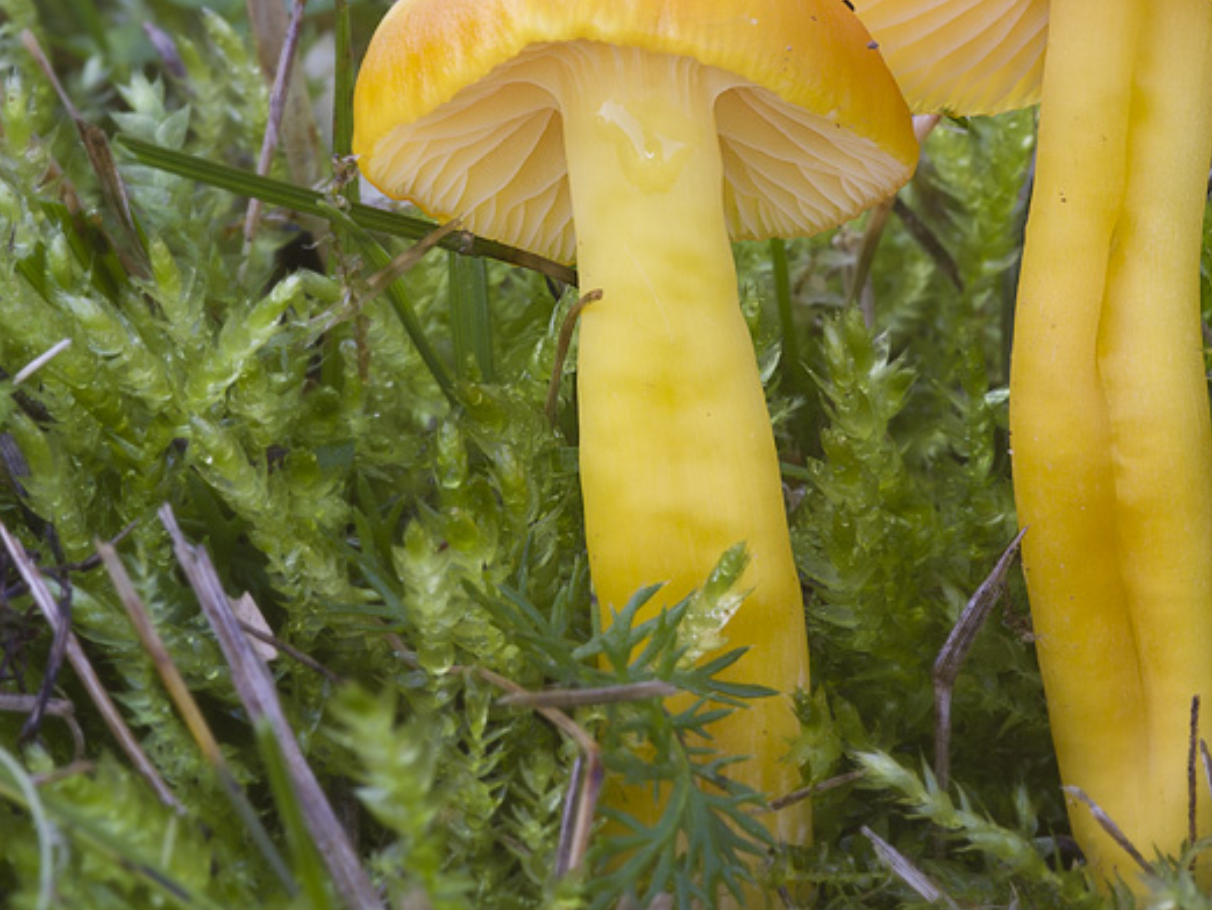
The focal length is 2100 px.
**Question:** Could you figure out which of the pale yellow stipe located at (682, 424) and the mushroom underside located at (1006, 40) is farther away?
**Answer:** The mushroom underside

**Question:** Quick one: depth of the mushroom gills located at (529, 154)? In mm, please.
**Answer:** 132 mm

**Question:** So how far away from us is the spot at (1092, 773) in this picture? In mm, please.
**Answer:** 118 mm

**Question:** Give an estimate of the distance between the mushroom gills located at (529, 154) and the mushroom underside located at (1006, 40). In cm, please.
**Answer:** 3.2 cm

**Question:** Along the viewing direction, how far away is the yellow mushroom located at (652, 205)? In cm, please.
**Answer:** 11.6 cm

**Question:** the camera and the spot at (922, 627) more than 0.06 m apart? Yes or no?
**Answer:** Yes

